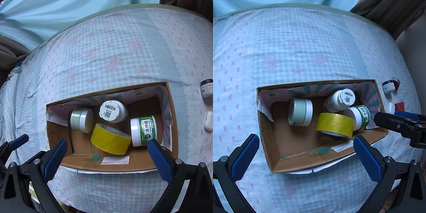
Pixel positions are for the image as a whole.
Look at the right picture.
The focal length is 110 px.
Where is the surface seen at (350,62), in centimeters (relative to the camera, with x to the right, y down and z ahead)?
(12.1, -16.7, 39.0)

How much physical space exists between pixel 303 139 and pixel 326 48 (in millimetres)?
317

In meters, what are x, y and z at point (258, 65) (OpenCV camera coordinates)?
(-0.181, -0.123, 0.284)

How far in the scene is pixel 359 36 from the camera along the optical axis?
0.450 metres

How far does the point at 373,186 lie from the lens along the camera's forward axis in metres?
0.315

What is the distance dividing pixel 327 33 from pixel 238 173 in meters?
0.494

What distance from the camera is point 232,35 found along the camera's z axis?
0.265 m

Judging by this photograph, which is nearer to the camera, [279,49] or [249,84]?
[249,84]

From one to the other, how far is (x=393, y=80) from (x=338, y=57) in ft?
0.921

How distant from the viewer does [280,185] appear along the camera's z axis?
237 millimetres

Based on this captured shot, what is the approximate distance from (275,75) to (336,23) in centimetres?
39.8

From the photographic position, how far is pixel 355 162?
318mm

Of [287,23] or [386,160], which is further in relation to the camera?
[287,23]

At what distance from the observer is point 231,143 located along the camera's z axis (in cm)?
21.9

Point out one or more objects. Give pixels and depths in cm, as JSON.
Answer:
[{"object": "green-labelled white jar", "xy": [360, 118], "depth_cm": 27.7}, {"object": "pale green jar", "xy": [300, 112], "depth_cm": 23.3}, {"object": "white bottle", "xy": [338, 101], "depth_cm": 24.2}, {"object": "open cardboard box", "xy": [268, 137], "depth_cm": 20.9}, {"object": "yellow tape roll", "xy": [335, 124], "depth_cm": 23.7}]

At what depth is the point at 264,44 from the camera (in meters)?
0.302

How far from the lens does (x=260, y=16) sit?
0.314 meters

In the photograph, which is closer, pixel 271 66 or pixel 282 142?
pixel 282 142
